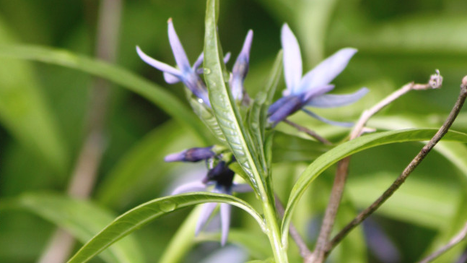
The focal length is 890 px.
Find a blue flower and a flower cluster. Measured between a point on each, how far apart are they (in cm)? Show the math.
Blue flower: pixel (310, 83), depth ≈ 22.3 cm
Flower cluster: pixel (277, 110), depth ≈ 21.4 cm
Offset across the image ≈ 1.1 cm
Depth offset = 22.3 - 21.4 = 0.9 cm
Total distance = sqrt(offset across the image^2 + depth offset^2) = sqrt(1.1^2 + 0.9^2) = 1.4 cm
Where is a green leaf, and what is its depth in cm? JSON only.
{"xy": [129, 227], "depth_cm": 18.4}
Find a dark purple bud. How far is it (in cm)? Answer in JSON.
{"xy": [191, 154], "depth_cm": 21.1}
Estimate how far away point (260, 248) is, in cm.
25.5
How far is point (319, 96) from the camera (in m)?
0.224
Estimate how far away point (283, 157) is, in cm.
23.0
